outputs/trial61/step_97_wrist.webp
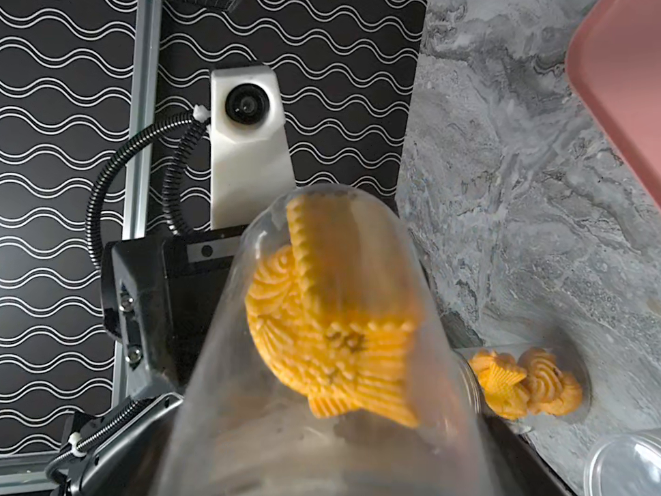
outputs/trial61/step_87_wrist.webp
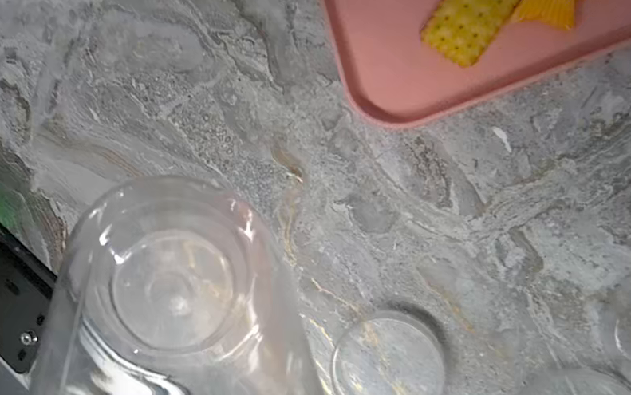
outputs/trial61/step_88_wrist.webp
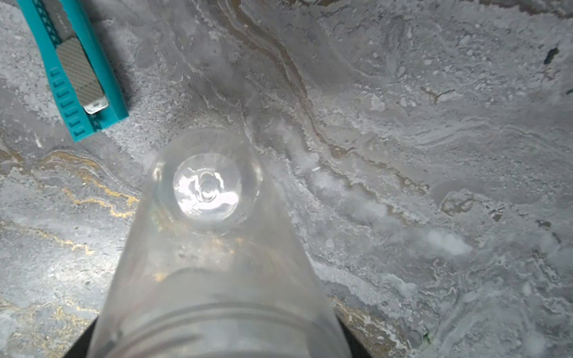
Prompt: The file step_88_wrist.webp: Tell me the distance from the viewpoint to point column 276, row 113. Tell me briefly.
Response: Approximately 180 millimeters.

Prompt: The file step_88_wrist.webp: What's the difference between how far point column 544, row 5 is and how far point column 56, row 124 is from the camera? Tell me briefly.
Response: My estimate is 56 millimeters.

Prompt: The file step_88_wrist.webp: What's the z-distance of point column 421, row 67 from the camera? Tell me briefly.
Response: Point column 421, row 67 sits about 195 millimeters away.

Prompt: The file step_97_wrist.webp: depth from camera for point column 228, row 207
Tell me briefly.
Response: Somewhere near 247 millimeters.

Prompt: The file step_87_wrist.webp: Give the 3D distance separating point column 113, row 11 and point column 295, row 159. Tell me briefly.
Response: Straight line: 167 millimeters.

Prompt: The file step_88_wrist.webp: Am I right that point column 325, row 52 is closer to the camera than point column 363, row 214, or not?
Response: Yep.

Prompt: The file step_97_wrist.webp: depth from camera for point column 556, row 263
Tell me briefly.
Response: Depth: 426 millimeters.

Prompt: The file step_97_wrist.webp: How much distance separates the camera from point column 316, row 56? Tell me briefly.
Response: It's about 683 millimeters away.

